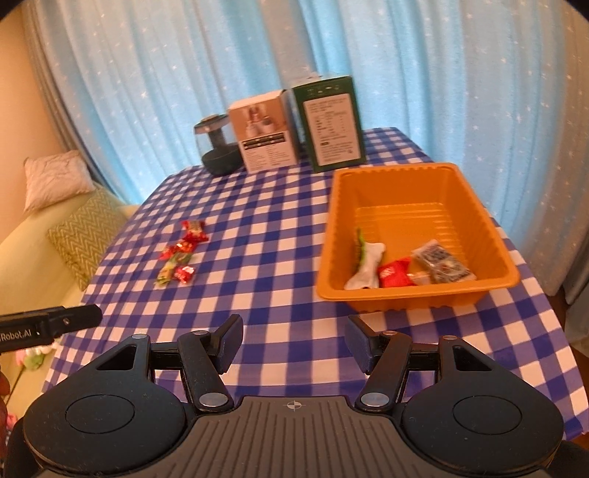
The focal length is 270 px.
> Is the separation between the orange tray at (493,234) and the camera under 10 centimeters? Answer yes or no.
No
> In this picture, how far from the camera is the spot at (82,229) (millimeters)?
Maybe 1063 millimeters.
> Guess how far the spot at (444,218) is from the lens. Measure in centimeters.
It's roughly 39.5 centimeters from the lens.
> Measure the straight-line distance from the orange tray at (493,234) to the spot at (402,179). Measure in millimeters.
Estimated: 201 millimeters.
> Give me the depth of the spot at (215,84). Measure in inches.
I'd estimate 32.7 inches.
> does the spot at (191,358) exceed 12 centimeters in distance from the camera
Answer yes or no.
No
